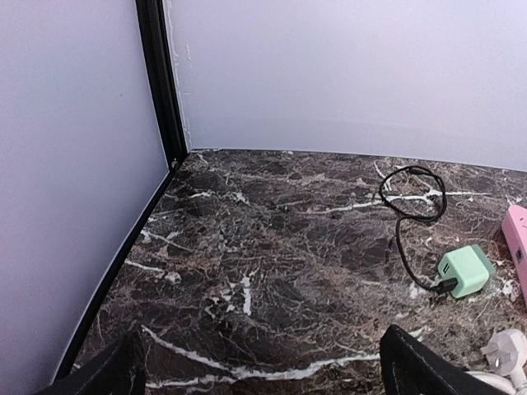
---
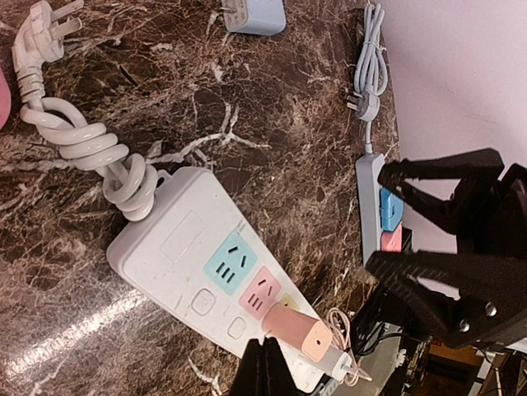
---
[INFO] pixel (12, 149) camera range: 10.6 cm
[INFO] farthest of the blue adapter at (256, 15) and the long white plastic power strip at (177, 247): the blue adapter
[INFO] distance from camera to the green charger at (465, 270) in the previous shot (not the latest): 19.6 cm
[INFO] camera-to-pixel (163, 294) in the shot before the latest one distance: 23.2 cm
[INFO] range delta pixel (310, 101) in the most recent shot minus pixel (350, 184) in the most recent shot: -7.6 cm
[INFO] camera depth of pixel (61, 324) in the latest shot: 12.9 cm
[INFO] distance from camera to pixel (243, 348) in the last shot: 19.6 cm
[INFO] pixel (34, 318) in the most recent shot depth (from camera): 11.7 cm
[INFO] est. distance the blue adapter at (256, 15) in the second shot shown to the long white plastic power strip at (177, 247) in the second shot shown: 16.7 cm
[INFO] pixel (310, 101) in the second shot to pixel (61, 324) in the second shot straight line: 28.3 cm
